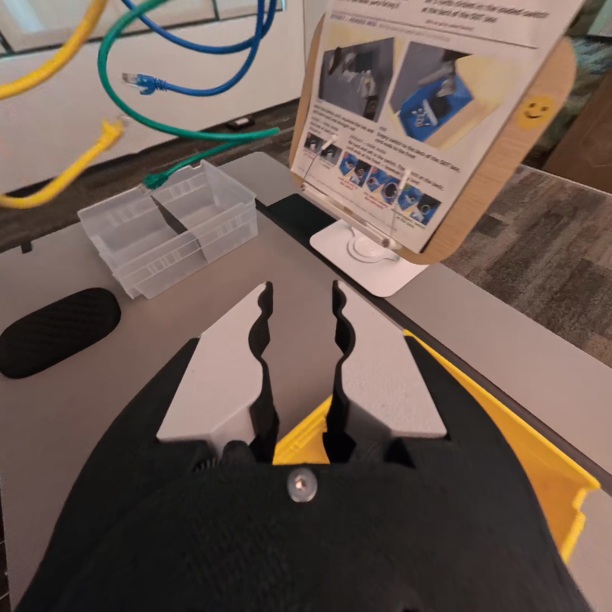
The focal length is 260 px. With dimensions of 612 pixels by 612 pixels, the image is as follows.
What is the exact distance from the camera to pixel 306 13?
8.413 feet

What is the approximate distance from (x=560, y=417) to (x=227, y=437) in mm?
485

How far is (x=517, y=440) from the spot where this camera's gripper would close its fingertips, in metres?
0.297

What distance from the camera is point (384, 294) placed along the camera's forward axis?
48.2 centimetres

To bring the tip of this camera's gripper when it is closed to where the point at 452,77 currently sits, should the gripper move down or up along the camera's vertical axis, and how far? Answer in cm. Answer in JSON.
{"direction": "up", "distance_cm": 22.8}

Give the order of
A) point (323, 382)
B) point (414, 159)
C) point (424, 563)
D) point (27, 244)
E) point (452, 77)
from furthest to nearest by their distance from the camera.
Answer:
point (27, 244) > point (323, 382) > point (414, 159) > point (452, 77) > point (424, 563)

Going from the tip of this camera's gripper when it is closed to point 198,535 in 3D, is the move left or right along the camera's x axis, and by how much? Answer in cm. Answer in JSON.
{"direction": "left", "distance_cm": 1.7}

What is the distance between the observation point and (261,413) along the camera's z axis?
2.87 inches

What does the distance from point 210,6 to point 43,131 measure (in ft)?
5.640

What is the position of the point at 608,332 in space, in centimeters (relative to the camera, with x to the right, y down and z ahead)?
(141.2, 12.3, 119.7)

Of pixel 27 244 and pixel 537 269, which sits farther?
pixel 537 269

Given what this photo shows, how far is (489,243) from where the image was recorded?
1.578 meters

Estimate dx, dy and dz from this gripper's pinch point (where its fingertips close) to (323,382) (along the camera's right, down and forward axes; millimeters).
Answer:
(28, 129, 240)

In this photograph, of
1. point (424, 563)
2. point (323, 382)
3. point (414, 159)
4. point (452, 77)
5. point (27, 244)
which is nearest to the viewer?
point (424, 563)

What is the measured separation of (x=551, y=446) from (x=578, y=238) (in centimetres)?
202.5

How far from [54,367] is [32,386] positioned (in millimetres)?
37

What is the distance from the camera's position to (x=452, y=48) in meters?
0.262

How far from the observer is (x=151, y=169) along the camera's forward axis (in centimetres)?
227.9

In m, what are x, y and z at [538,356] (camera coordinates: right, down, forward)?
(0.367, 0.080, 0.405)

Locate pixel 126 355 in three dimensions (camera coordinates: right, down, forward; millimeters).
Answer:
(-302, 83, 432)

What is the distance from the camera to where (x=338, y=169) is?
40.1 cm

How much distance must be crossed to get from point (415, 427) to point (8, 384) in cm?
61.8

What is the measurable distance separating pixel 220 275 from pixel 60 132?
8.662ft

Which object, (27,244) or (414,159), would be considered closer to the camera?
(414,159)

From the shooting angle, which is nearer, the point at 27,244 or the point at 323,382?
the point at 323,382

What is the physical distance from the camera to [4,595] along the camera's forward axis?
318 mm

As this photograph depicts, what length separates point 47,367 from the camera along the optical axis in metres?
0.422
